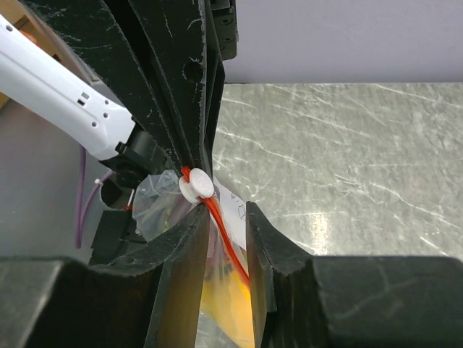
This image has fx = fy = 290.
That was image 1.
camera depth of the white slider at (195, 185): 5.3 inches.
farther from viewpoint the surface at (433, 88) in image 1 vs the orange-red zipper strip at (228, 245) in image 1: The surface at (433, 88) in image 1.
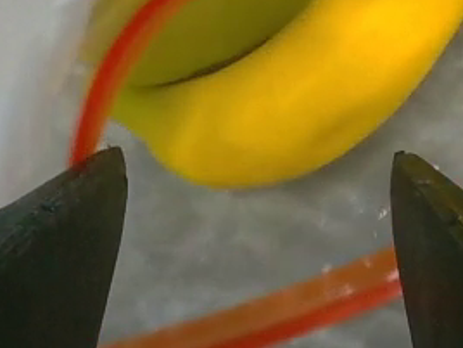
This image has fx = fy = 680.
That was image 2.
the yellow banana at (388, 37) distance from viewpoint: 5.8 inches.
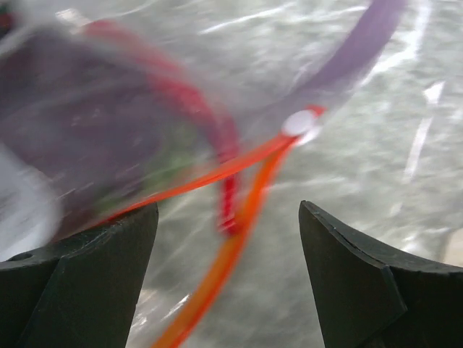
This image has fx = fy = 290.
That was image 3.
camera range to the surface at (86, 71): 8.0 inches.
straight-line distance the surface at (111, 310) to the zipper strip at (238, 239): 4.3 inches.
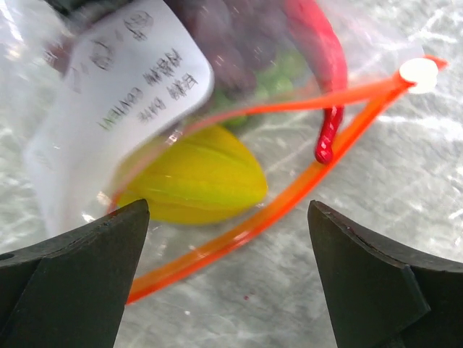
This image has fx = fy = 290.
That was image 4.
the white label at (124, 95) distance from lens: 5.0 inches.
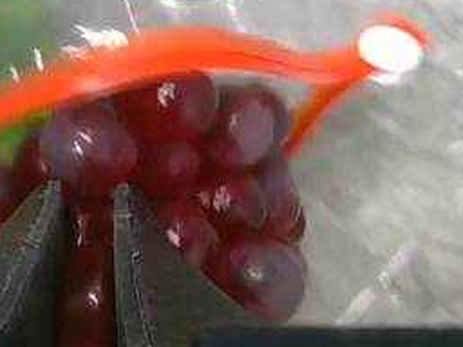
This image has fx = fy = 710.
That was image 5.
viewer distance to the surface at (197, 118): 6.3 inches.
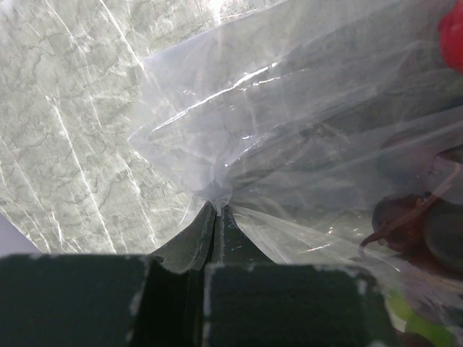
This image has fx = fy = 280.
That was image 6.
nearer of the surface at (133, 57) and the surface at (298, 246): The surface at (133, 57).
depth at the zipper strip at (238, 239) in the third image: 7.8 inches.
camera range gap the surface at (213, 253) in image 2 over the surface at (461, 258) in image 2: 5.1 inches.
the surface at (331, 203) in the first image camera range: 17.6 inches.
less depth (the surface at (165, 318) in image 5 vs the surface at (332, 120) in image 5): The surface at (165, 318) in image 5.
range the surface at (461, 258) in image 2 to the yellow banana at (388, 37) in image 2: 2.8 inches.
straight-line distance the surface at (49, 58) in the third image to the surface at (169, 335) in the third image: 8.1 inches.
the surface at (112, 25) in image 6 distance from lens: 4.3 inches.
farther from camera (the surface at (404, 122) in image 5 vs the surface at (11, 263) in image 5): The surface at (404, 122) in image 5.
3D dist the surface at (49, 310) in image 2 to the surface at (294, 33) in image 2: 3.3 inches.
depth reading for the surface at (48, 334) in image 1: 1.2 inches.
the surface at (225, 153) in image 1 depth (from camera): 20.5 inches.
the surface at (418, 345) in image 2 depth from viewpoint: 4.7 inches.
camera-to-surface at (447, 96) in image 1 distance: 20.6 inches.
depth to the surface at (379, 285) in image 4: 2.9 inches.
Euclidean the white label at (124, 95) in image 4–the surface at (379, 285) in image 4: 4.8 inches.
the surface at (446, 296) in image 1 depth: 1.2 inches.
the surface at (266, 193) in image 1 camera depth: 18.5 inches.
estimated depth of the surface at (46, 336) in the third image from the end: 2.9 inches.
